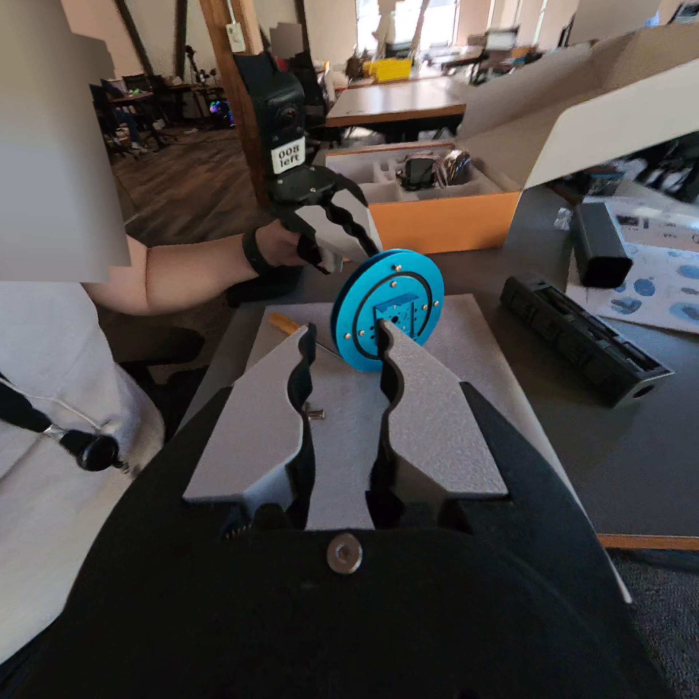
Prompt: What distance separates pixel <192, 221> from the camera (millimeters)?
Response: 2659

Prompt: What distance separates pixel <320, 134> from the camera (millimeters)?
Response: 2248

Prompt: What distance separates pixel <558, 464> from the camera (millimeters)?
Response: 227

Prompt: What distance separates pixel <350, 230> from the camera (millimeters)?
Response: 305

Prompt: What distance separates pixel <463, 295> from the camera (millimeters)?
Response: 392

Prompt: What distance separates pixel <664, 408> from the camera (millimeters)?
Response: 258

